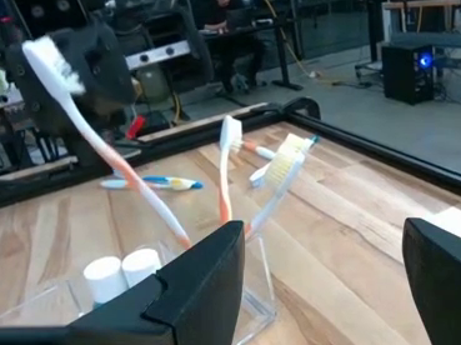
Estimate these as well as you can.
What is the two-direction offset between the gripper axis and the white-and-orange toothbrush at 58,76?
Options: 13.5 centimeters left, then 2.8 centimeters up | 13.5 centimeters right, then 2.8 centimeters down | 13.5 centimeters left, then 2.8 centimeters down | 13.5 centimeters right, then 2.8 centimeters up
13.5 centimeters left, then 2.8 centimeters up
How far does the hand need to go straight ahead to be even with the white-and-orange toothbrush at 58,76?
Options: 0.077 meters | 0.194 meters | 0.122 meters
0.122 meters
